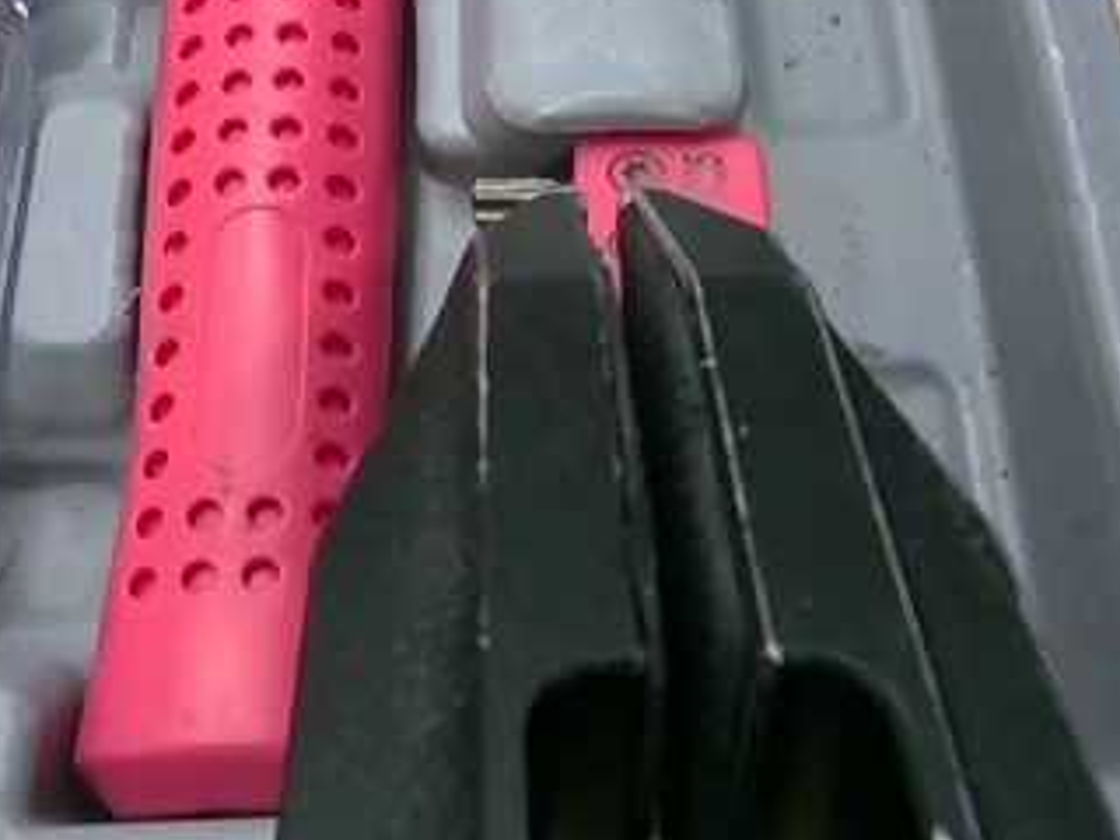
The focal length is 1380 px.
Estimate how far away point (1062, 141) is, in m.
0.112
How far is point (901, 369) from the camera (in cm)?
11.5
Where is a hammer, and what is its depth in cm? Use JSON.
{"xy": [236, 327], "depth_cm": 10.5}
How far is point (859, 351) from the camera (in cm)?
11.5
